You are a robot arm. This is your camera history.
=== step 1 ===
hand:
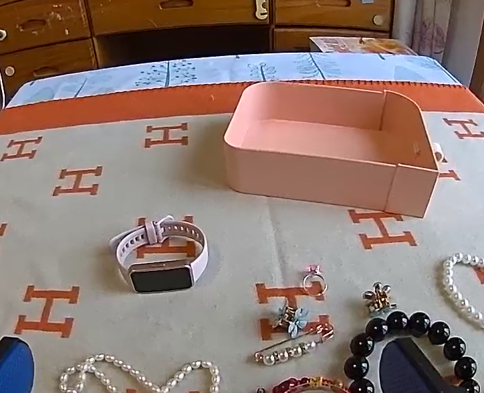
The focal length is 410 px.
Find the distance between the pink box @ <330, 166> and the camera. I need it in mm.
Approximately 318 mm
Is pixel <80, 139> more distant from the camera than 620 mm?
No
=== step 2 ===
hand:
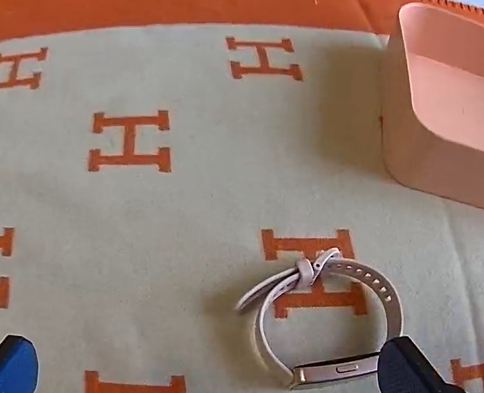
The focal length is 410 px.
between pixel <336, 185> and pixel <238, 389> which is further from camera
Pixel <336, 185>
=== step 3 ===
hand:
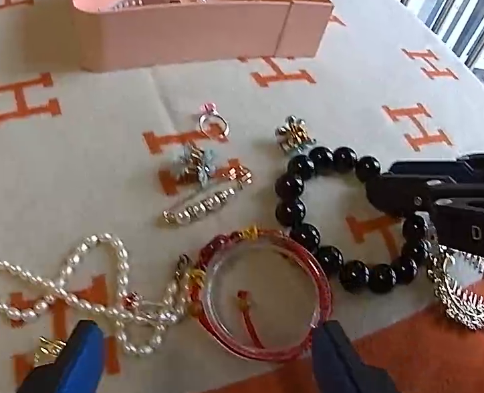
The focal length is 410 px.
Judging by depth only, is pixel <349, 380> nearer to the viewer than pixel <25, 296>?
Yes
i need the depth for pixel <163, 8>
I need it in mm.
Approximately 228 mm
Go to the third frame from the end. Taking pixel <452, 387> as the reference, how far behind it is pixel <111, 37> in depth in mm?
Approximately 1037 mm
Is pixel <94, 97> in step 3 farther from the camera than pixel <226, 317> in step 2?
Yes
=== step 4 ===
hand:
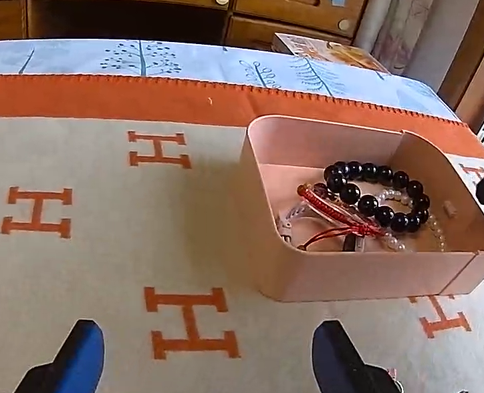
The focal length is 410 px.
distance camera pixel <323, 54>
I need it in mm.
Approximately 823 mm
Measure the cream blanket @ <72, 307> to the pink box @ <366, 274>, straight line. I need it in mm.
Approximately 166 mm
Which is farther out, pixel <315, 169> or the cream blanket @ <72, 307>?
Pixel <315, 169>
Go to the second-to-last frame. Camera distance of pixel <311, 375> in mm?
Approximately 167 mm
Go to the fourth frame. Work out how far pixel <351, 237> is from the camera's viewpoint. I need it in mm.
Approximately 273 mm
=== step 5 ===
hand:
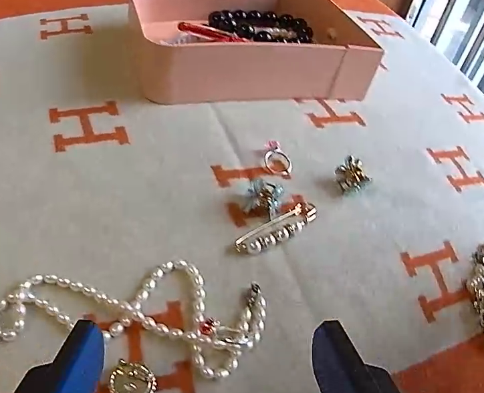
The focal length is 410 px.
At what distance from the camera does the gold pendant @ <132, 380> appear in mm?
Approximately 152 mm
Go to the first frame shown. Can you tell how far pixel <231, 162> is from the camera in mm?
Approximately 339 mm
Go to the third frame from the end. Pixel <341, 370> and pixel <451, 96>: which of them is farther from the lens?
Pixel <451, 96>
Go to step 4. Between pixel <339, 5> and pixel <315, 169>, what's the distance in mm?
Approximately 801 mm
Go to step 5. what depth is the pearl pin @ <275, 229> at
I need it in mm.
Approximately 219 mm
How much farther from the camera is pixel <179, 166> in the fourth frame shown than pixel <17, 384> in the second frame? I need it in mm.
216 mm
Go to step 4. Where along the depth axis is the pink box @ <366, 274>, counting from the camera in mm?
Approximately 228 mm
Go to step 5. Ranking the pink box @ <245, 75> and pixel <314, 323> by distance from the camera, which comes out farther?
The pink box @ <245, 75>
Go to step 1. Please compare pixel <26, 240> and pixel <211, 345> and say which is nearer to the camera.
Pixel <211, 345>
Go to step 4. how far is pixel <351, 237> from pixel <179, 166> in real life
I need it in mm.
Approximately 135 mm
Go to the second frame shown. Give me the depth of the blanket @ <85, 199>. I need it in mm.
Approximately 204 mm
